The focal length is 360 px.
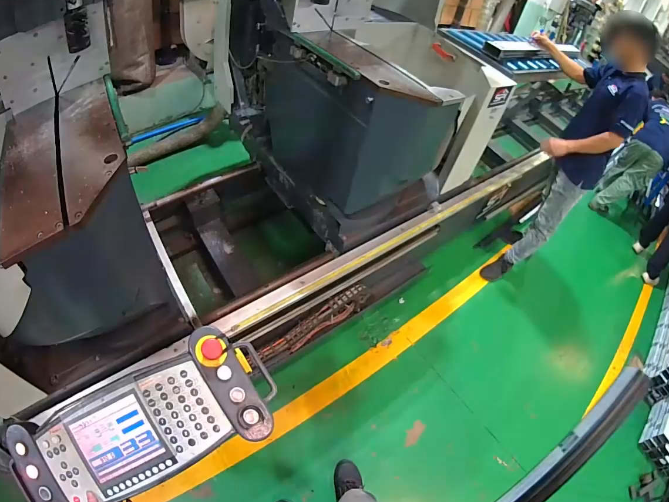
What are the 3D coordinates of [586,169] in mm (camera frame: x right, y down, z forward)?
(1287, -421, 1495)

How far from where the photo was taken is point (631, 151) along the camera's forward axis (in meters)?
2.691

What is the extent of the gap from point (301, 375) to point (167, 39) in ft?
8.966

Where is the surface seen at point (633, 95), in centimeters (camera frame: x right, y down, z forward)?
(139.4, -74.2, 115.0)

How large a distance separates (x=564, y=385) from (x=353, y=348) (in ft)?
4.400

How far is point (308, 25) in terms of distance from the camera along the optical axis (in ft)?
3.492

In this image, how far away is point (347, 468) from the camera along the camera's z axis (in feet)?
4.354

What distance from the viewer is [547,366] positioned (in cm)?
185.1

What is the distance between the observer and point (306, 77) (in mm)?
1113

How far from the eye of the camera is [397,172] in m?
1.175

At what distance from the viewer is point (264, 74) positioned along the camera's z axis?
1.403 m

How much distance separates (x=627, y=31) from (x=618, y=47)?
0.400 feet

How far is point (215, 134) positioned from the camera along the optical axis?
8.773 feet

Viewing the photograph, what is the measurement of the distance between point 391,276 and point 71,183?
1483mm

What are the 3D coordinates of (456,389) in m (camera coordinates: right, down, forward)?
(0.601, 0.699, 1.649)

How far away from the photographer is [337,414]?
1473 mm
